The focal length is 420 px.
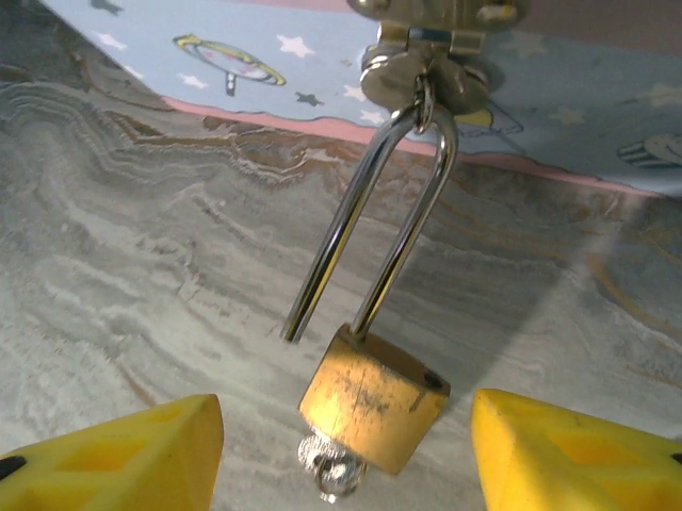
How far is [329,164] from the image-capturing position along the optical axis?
12.0cm

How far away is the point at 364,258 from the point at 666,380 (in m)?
0.08

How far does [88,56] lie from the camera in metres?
0.14

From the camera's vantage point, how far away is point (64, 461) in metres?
0.07

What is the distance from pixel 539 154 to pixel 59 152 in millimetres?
144

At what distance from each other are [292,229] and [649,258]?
0.310ft

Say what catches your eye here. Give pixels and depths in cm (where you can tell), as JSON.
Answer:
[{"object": "small silvery key", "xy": [333, 471], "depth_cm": 11.2}, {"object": "brass padlock", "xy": [372, 400], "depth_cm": 9.4}, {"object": "pastel tin box", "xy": [268, 48]}]

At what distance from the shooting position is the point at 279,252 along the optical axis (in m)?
0.12

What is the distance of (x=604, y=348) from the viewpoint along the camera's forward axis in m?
0.10

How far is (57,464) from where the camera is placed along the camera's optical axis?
0.06 m

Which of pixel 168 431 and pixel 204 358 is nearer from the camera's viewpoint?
pixel 168 431

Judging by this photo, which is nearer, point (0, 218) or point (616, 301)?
point (616, 301)

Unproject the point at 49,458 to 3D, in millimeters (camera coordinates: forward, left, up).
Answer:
(65, 46, -32)

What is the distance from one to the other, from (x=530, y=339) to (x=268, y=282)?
7.3cm

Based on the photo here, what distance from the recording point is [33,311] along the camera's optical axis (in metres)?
0.13

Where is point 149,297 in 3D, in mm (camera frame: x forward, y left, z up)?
(125, 58, -13)

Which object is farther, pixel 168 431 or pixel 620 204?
pixel 620 204

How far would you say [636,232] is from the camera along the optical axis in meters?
0.11
